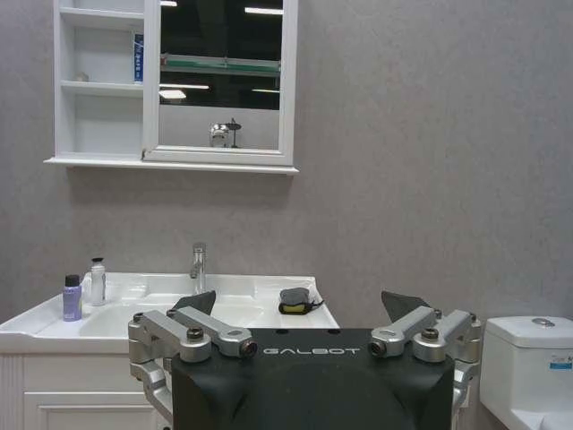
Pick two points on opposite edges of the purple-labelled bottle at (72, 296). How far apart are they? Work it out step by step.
Actual span ~ 12.6 cm
Edge pixels: (72, 275), (72, 321)
Span in pixels = 321 - 275 = 46 px
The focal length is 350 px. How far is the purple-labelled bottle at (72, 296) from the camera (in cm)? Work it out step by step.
Distance = focal length * actual span / span in pixels = 350 * 12.6 / 46 = 95.9 cm
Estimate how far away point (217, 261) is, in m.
1.263
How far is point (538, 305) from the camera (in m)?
1.359
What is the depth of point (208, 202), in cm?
124.5
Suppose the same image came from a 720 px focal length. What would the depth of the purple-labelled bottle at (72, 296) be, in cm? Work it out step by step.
Distance = focal length * actual span / span in pixels = 720 * 12.6 / 46 = 197.2 cm
